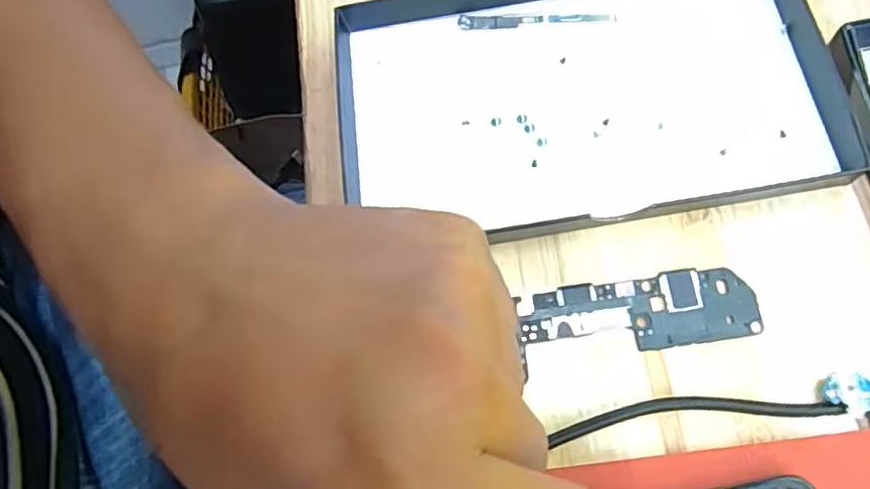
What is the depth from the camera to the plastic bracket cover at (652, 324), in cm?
19.8
